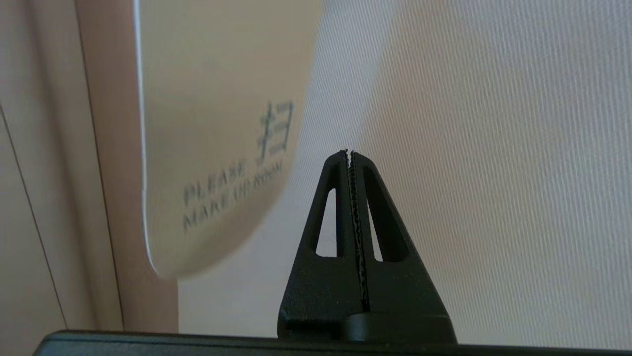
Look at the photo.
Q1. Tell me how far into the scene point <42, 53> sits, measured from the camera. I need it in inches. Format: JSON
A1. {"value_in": 16.7}

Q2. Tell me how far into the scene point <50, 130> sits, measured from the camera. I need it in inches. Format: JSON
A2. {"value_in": 18.2}

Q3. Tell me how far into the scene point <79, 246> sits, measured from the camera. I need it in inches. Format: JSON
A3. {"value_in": 22.4}

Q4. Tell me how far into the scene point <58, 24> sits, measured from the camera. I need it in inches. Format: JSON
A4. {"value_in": 16.7}

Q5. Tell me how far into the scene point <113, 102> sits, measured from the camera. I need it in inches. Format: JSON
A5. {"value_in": 17.3}

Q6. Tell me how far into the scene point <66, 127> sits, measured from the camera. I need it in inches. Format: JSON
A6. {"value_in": 18.9}

